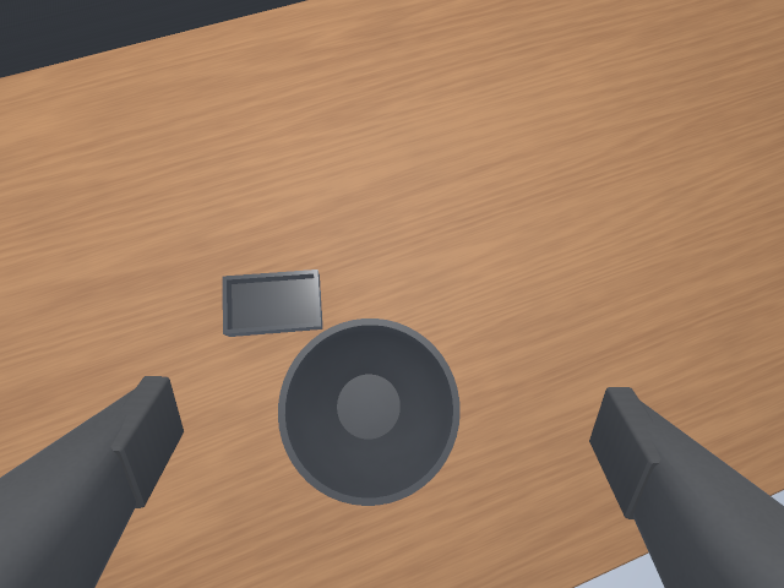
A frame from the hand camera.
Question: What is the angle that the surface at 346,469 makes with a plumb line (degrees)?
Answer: 29

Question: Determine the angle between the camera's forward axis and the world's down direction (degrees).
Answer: 13

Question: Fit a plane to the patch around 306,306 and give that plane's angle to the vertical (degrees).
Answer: 90

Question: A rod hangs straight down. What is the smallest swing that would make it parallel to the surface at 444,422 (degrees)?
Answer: 19

